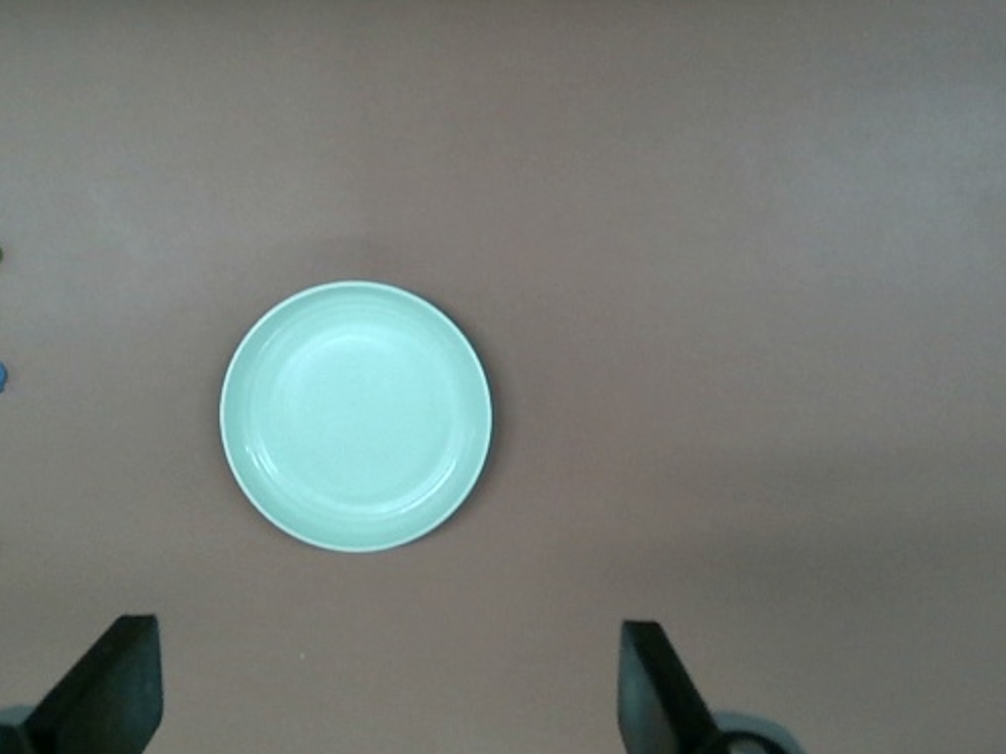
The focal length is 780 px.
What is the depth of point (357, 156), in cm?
58.5
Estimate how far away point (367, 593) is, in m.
0.606
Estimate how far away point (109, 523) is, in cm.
60.8
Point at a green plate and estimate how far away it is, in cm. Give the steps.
Pixel: (355, 406)
Edge pixels: (220, 417), (490, 417)
Span in the image = 490 − 220 = 270 px
Real span ≈ 20.0 cm
Depth = focal length × real span ÷ span in the image = 780 × 20.0 ÷ 270 = 57.8 cm
